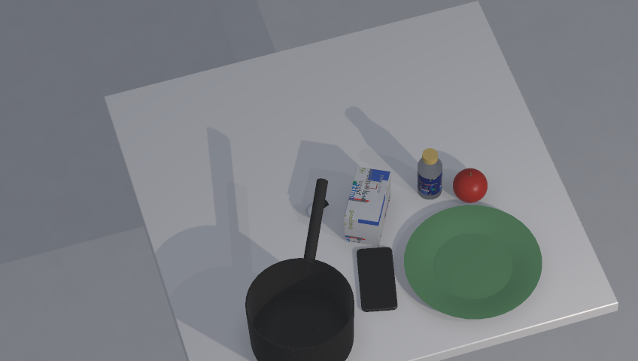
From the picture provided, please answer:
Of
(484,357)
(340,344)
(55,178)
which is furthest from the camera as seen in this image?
(55,178)

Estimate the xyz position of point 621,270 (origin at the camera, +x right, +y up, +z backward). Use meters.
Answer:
(0.708, -0.210, -5.323)

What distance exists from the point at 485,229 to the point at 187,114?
0.657 metres

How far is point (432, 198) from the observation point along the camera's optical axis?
14.540ft

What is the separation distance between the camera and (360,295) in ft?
14.100

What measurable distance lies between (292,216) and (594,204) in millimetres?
1241

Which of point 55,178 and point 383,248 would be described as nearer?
point 383,248

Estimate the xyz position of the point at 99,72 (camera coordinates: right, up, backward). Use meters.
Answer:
(-0.552, 0.272, -5.726)

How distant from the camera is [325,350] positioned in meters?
4.131

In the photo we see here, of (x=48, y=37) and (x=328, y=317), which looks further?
(x=48, y=37)

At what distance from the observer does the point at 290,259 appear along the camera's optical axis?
4.222 m

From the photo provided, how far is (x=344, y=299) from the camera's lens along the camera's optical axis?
13.924ft

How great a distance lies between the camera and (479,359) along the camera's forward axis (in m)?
5.192

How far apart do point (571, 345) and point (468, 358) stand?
23.8 cm

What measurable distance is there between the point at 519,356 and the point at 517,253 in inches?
35.20

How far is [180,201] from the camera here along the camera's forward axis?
445.1 cm

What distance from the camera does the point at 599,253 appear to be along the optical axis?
5353mm

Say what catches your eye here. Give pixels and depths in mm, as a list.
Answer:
- bottle [429,174]: 4368 mm
- box [367,206]: 4331 mm
